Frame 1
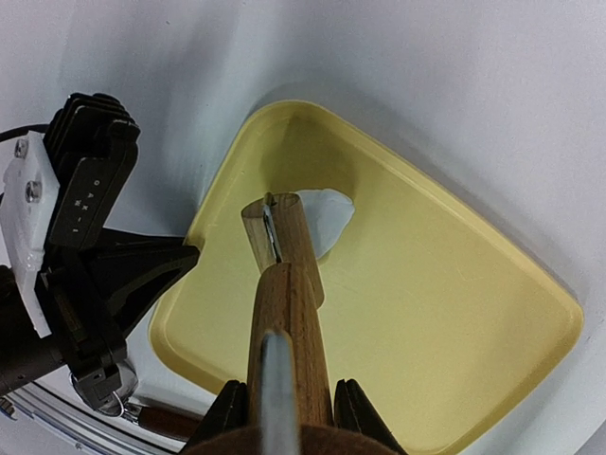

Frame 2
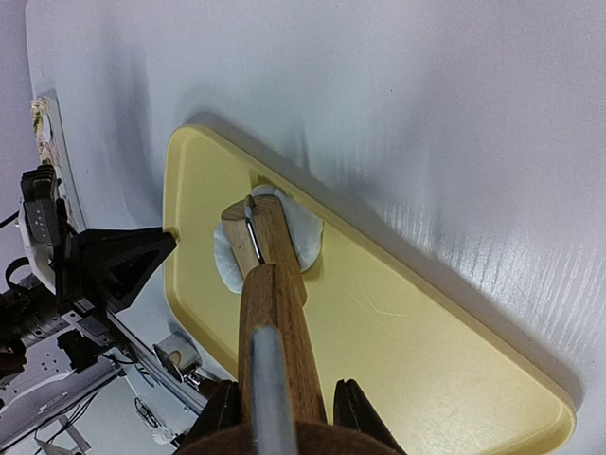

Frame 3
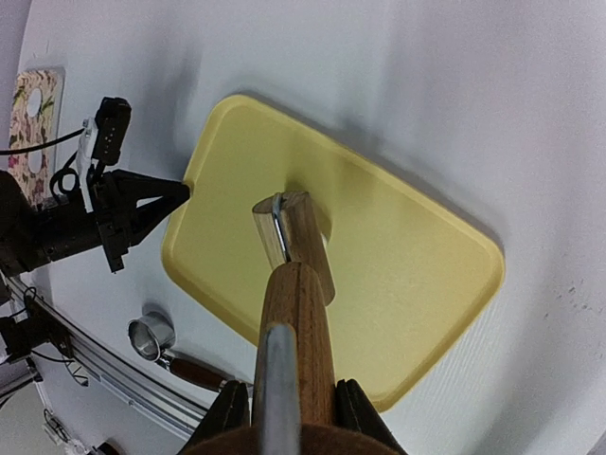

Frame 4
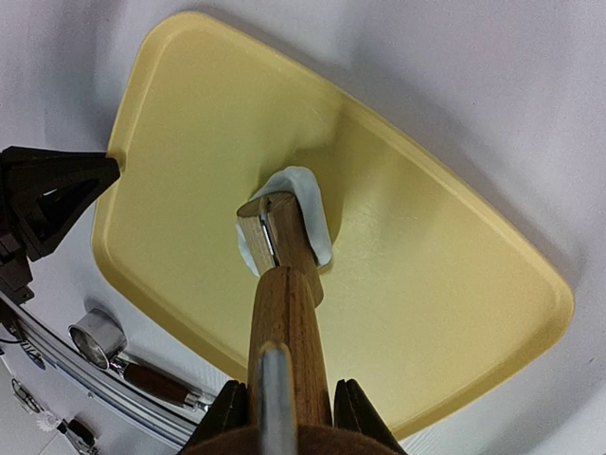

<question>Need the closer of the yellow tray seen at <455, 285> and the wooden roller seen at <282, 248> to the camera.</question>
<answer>Out of the yellow tray seen at <455, 285> and the wooden roller seen at <282, 248>, closest to the camera is the wooden roller.</answer>
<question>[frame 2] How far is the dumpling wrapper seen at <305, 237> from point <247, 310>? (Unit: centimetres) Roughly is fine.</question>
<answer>From the dumpling wrapper seen at <305, 237> to point <247, 310> it is 5 centimeters.</answer>
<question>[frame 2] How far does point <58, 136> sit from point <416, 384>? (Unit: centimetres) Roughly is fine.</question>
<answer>Going straight from point <416, 384> to point <58, 136> covers 56 centimeters.</answer>
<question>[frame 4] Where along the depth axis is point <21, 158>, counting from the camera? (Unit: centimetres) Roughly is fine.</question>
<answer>From where the picture was taken, point <21, 158> is about 15 centimeters away.</answer>
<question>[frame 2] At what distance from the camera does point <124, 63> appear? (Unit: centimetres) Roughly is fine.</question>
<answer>From where the picture was taken, point <124, 63> is about 23 centimeters away.</answer>
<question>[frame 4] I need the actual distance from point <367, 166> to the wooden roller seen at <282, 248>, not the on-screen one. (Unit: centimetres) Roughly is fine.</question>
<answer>Between point <367, 166> and the wooden roller seen at <282, 248>, the distance is 6 centimeters.</answer>
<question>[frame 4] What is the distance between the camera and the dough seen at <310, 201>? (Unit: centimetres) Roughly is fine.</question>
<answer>As far as I can tell, the dough seen at <310, 201> is 16 centimeters from the camera.</answer>
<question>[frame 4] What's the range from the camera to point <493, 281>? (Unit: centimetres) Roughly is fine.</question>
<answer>The camera sees point <493, 281> at a depth of 16 centimeters.</answer>
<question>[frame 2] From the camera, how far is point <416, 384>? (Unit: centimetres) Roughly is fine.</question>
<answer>Relative to the camera, point <416, 384> sits at a depth of 17 centimeters.</answer>
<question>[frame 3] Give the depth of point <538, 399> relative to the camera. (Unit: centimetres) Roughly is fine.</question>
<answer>The distance between the lens and point <538, 399> is 24 centimeters.</answer>
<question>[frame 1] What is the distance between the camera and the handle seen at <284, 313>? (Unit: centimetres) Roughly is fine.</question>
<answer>Along the camera's viewing axis, the handle seen at <284, 313> is 10 centimeters out.</answer>
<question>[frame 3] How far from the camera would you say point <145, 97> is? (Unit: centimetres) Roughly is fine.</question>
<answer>Point <145, 97> appears at a camera distance of 34 centimeters.</answer>
